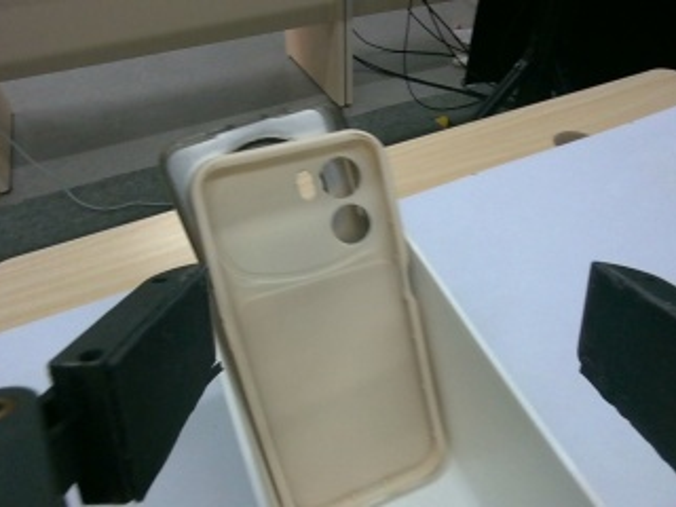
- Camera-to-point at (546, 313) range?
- 0.29 meters.
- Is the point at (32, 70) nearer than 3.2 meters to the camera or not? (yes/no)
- Yes.
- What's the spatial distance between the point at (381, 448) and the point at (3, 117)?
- 2.00 meters.
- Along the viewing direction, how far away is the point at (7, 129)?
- 1.68 meters.
